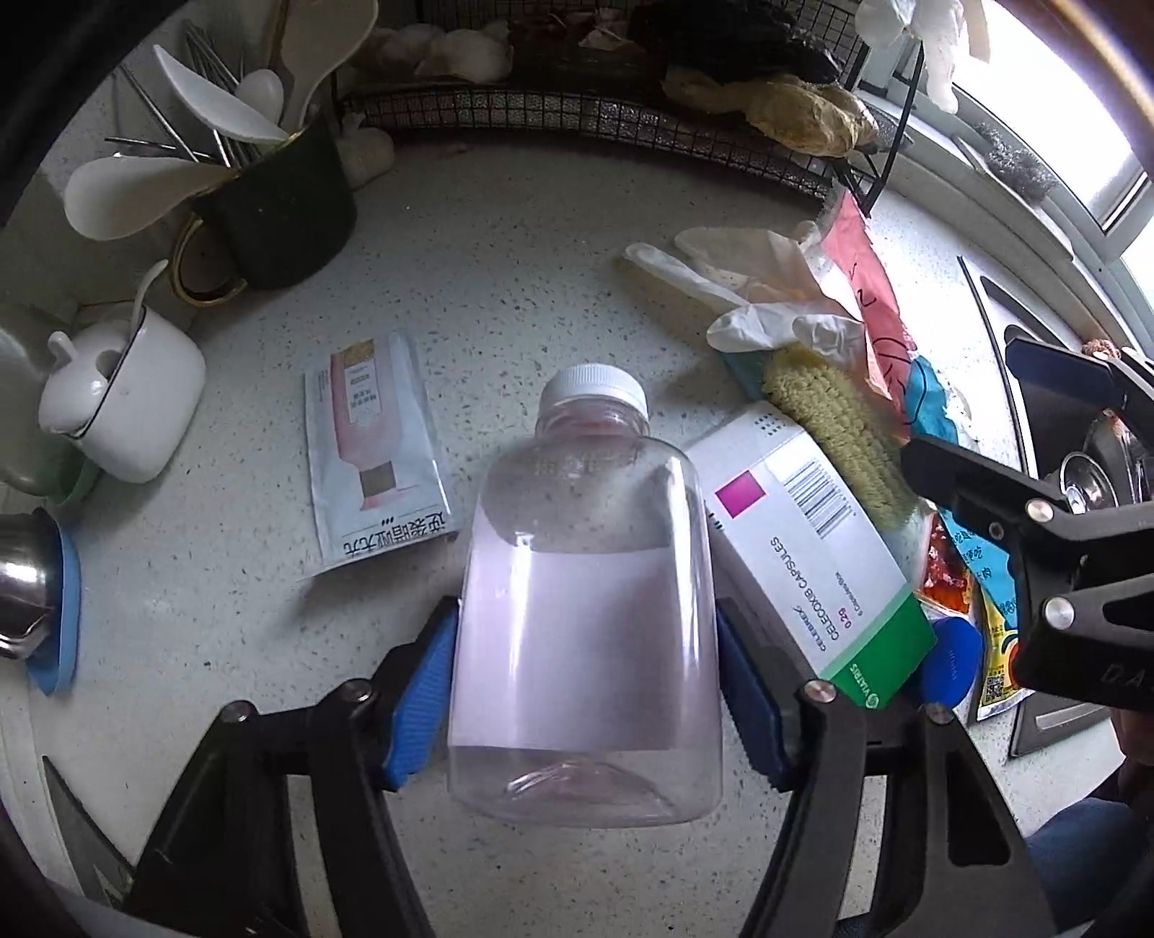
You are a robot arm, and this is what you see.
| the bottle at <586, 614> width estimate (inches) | 2.4 |
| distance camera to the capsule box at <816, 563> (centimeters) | 13.9 |
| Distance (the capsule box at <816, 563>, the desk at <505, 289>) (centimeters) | 18.1 |
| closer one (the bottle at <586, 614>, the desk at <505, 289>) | bottle |
